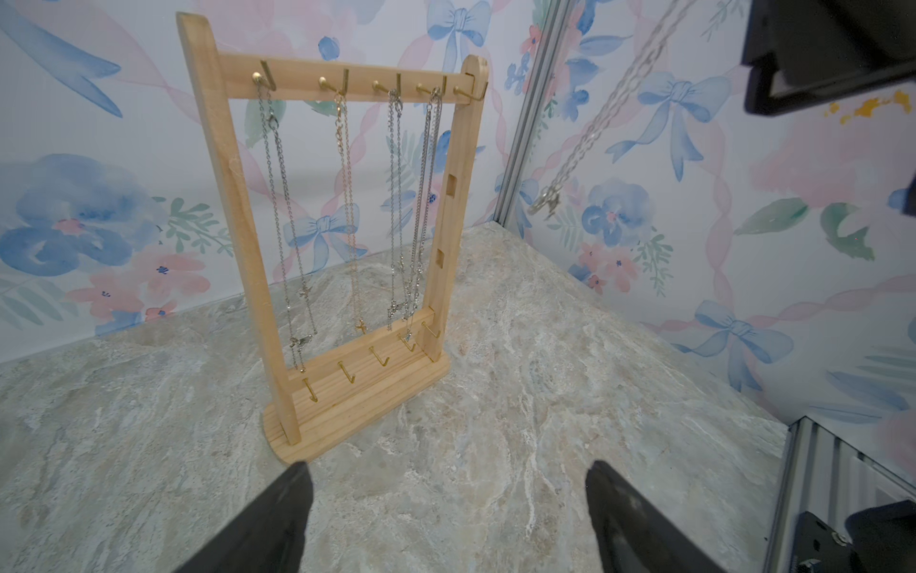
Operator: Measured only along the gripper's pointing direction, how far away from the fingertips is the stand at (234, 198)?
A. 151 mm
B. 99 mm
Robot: A
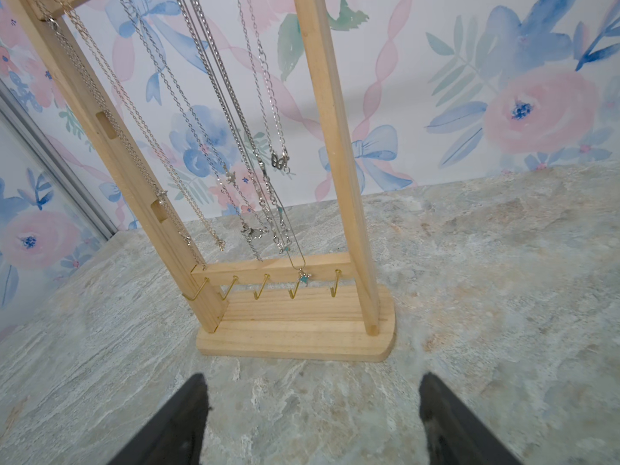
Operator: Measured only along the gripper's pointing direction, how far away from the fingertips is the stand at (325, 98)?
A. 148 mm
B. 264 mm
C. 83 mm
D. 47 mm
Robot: A
